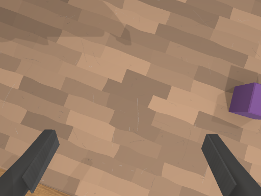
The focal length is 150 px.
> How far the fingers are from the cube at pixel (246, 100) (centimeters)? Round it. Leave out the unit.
20
